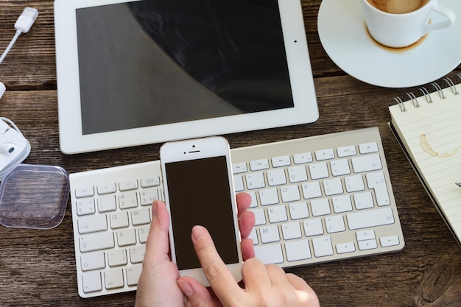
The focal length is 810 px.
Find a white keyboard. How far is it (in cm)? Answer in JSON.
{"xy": [282, 193], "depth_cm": 71.0}
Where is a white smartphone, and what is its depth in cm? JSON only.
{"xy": [201, 202], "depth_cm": 66.6}
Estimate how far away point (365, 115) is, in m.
0.743
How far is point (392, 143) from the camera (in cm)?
73.2
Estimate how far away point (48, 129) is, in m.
0.757
